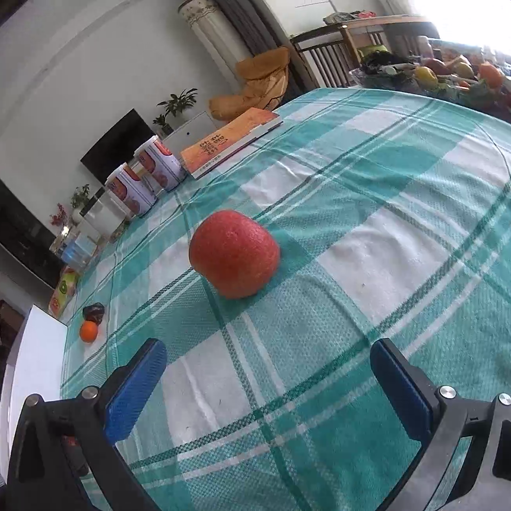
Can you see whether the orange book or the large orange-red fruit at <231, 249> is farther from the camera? orange book
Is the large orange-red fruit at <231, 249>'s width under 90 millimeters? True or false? true
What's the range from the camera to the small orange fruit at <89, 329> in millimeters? 285
